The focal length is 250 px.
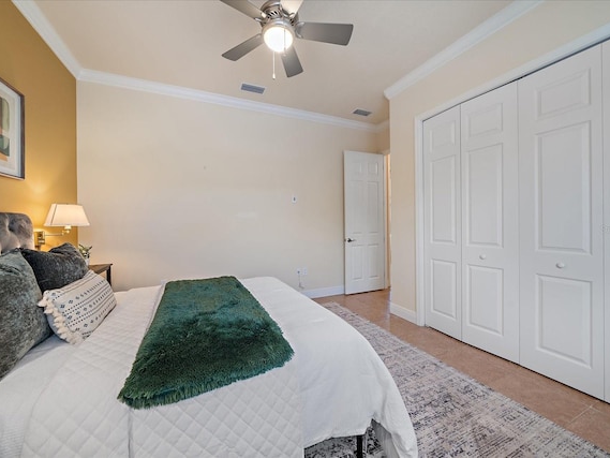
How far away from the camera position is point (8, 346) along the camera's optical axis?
0.91 metres

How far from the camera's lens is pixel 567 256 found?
180cm

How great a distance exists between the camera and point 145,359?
3.06ft

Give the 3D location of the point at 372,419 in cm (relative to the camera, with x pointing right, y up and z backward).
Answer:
(33, -95, -126)

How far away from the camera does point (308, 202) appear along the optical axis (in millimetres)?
3823

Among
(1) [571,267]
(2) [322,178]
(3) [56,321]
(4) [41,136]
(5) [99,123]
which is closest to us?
(3) [56,321]

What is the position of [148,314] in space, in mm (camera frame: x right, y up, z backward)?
(-950, -518, -1494)

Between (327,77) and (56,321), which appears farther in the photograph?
(327,77)

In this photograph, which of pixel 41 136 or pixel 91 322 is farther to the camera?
pixel 41 136

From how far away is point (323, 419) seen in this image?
43.0 inches

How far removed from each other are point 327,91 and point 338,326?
2.91m

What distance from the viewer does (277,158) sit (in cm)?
360

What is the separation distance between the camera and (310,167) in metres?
3.83

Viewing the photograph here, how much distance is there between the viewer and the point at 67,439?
77 cm

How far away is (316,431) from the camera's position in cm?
108

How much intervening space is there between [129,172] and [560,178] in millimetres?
3988

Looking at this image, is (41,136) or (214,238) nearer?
(41,136)

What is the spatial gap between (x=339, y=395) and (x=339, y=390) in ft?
0.06

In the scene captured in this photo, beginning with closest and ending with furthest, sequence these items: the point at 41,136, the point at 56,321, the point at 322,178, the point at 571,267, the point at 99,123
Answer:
the point at 56,321
the point at 571,267
the point at 41,136
the point at 99,123
the point at 322,178

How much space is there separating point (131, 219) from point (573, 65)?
412 centimetres

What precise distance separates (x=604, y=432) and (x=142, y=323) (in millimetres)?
2600

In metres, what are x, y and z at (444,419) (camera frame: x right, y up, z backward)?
(0.81, -1.11, -1.49)

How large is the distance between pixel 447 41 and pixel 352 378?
288 cm
